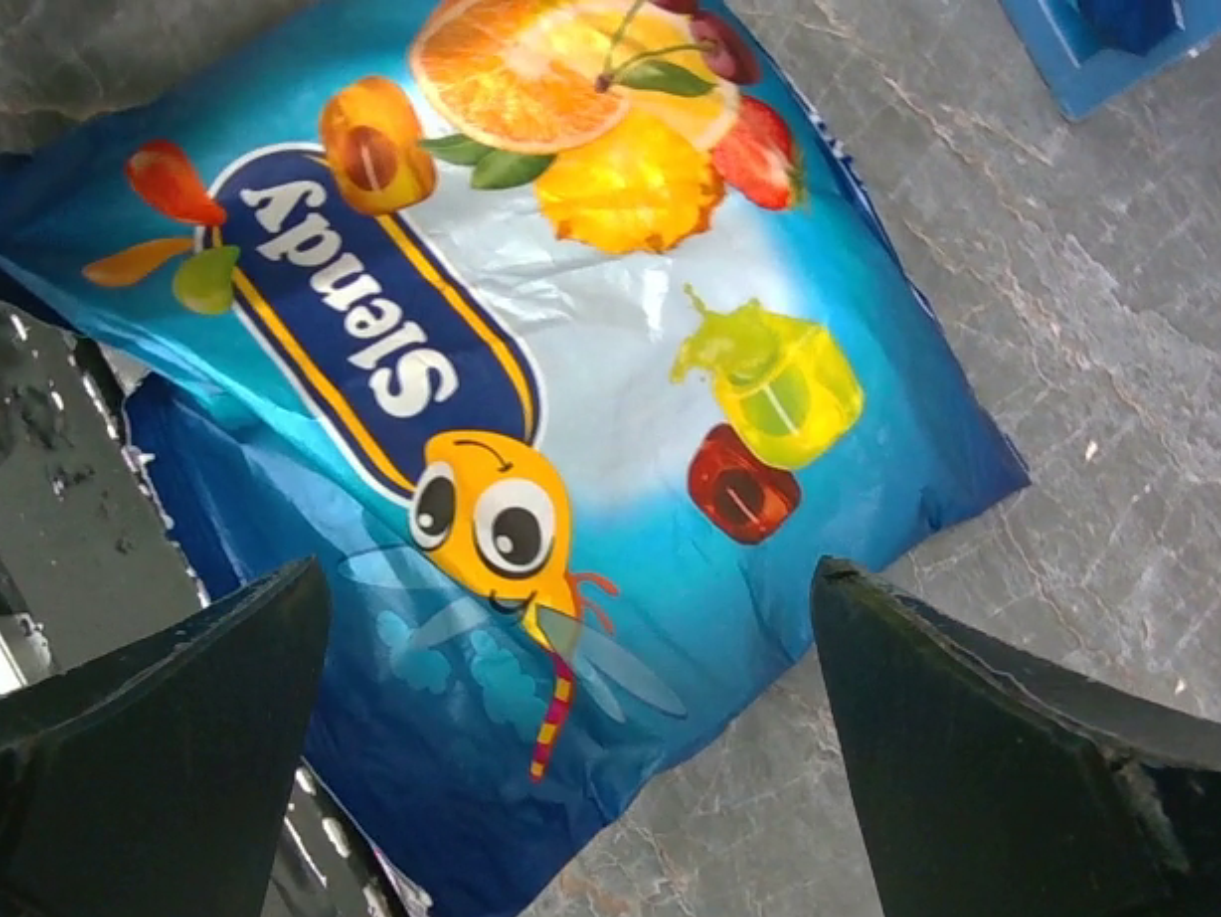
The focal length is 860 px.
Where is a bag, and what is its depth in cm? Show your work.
Location: (478, 247)
Opposite edges: (201, 571), (830, 145)
Size in the image = √((830 − 201)² + (571 − 145)²) = 760 px
Actual size ≈ 16.2 cm
Distance from the camera = focal length × actual size ÷ size in the image = 860 × 16.2 ÷ 760 = 18.3 cm
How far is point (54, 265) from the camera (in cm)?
15.8
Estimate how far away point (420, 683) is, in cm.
16.0
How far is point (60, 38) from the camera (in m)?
0.212
